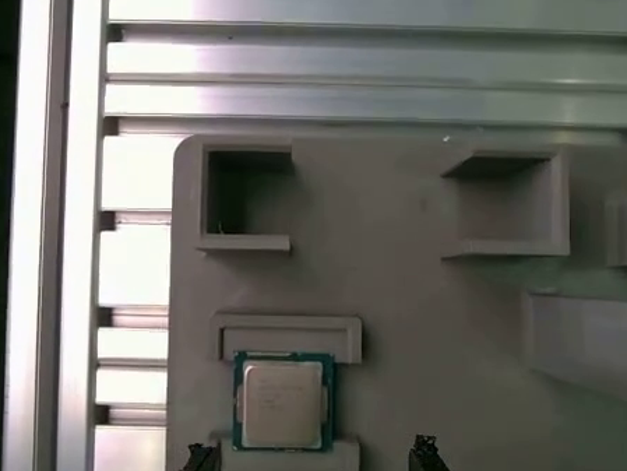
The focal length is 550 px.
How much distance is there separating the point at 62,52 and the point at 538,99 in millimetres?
204

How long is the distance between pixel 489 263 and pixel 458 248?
32mm

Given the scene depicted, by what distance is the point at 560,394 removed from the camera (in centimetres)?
22.4

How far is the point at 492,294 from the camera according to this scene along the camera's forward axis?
0.739 ft

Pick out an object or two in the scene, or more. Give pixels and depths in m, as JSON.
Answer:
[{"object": "grey plate", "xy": [423, 327], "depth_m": 0.223}]

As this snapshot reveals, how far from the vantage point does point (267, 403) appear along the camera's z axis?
0.204m

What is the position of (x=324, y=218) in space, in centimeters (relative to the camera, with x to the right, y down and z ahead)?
(0.4, -0.7, 22.3)

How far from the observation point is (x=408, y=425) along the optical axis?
220mm

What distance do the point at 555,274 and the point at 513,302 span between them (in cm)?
2.1

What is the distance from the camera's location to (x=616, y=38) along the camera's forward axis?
244 millimetres

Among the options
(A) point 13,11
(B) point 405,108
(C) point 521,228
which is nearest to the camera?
(C) point 521,228

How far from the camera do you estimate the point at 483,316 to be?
0.224 metres

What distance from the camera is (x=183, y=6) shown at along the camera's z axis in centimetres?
23.3

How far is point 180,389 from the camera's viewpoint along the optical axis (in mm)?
216

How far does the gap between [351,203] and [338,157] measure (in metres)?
0.019

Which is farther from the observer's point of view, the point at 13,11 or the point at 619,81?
the point at 13,11

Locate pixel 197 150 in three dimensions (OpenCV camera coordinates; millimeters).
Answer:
(-39, -28, 183)

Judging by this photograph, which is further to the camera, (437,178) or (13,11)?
(13,11)
